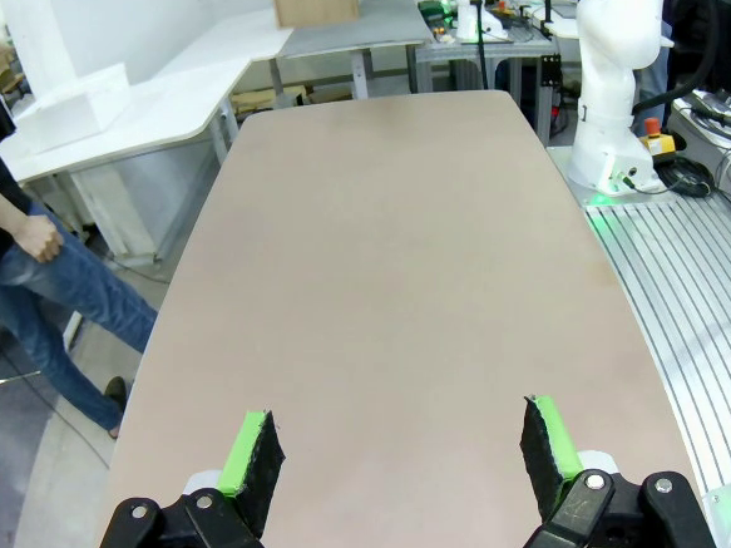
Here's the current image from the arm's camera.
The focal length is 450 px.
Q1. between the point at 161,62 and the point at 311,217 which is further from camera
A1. The point at 161,62.

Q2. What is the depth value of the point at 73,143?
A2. About 1194 millimeters.

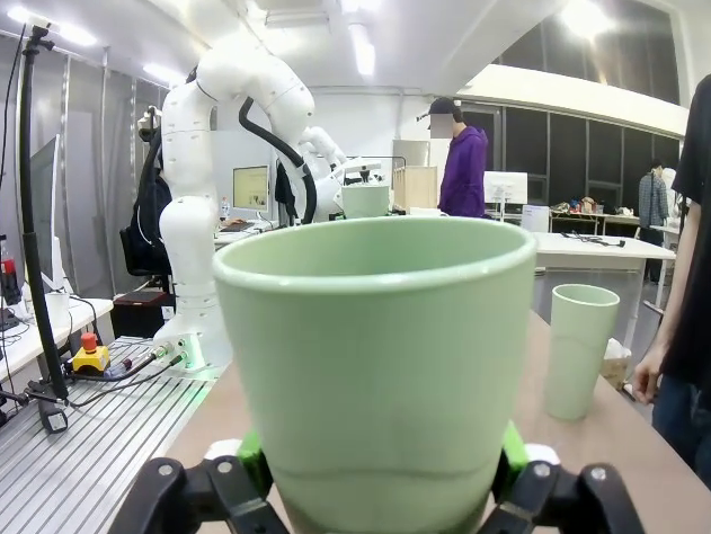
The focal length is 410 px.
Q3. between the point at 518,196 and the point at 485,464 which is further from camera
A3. The point at 518,196.

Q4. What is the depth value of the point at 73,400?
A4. About 706 millimeters.

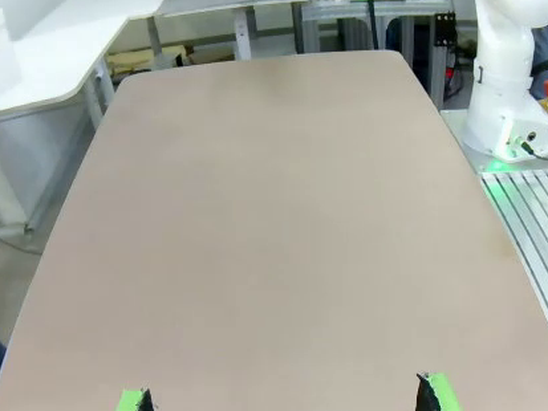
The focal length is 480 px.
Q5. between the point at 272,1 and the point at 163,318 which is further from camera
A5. The point at 272,1.

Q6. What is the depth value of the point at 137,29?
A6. About 2755 millimeters.

